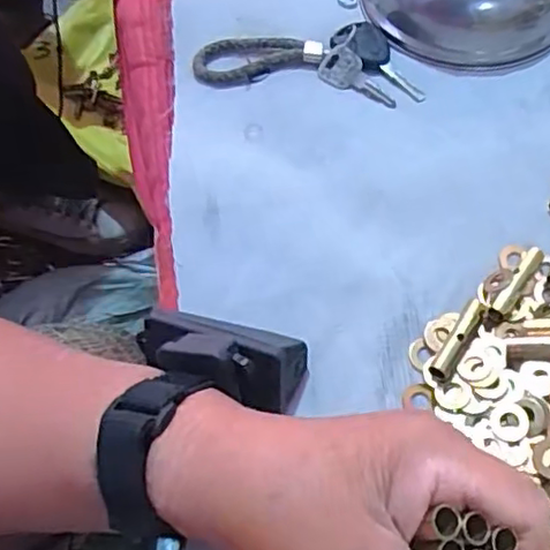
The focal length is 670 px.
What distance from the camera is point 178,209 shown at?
35.9 cm

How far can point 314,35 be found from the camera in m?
0.40

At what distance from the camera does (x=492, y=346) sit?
307 millimetres

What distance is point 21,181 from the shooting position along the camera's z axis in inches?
38.00

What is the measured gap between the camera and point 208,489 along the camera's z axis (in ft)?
0.78

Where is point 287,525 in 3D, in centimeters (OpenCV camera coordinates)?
(0.5, 7.8, 22.1)

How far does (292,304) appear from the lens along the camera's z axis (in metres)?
0.33

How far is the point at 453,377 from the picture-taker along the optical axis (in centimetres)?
30.3

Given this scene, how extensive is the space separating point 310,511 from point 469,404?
10.7 centimetres

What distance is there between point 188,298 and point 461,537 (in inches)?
6.99

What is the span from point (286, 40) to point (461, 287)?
0.19 meters

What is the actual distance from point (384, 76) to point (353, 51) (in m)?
0.02

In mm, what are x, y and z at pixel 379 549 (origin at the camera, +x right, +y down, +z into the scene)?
(34, 85, 215)

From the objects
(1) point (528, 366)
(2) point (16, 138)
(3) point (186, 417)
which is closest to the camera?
(3) point (186, 417)

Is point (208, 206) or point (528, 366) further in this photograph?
point (208, 206)

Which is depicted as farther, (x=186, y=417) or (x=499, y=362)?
(x=499, y=362)

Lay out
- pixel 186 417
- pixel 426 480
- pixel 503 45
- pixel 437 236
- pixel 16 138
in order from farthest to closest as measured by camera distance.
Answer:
pixel 16 138
pixel 503 45
pixel 437 236
pixel 186 417
pixel 426 480

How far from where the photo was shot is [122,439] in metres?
0.25

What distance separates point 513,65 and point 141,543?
0.36m

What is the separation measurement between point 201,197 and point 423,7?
0.19 m

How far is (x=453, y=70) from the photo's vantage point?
394 millimetres

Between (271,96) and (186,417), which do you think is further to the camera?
(271,96)

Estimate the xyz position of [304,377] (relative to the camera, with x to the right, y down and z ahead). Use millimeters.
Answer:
(15, 47, 319)
